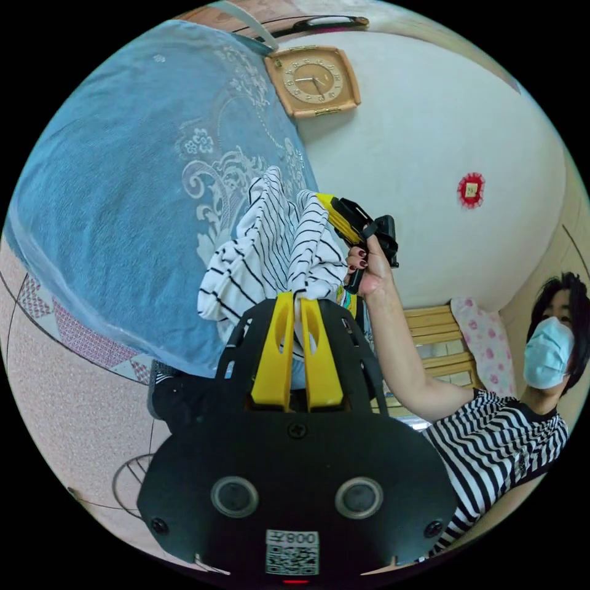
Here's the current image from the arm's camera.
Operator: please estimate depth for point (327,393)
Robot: It's 6.4 cm away.
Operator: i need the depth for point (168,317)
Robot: Depth: 14.4 cm.
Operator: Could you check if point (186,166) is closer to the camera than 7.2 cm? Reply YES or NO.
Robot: NO
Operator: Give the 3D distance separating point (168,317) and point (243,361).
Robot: roughly 12.7 cm
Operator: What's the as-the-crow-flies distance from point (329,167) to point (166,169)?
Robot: Estimated: 117.0 cm.
